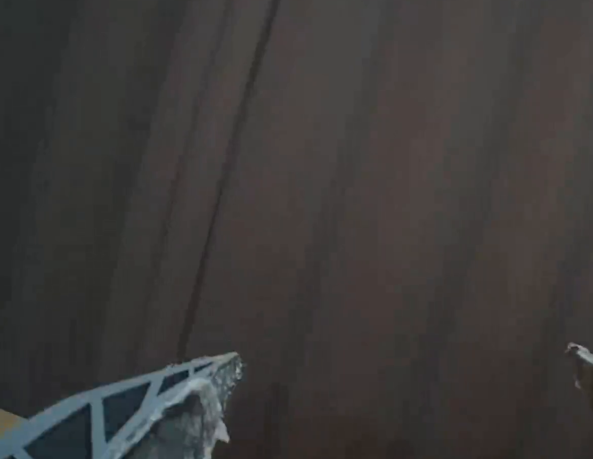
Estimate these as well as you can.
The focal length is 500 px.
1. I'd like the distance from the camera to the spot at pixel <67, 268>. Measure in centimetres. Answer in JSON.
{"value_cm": 92.7}
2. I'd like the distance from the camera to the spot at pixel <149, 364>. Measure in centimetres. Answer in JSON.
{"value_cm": 94.1}
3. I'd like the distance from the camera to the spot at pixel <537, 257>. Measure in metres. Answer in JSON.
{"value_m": 0.859}
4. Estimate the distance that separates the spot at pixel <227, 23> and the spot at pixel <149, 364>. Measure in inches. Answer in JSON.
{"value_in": 24.3}
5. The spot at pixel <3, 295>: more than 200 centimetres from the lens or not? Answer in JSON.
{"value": false}
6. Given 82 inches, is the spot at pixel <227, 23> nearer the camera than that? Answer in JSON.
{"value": true}
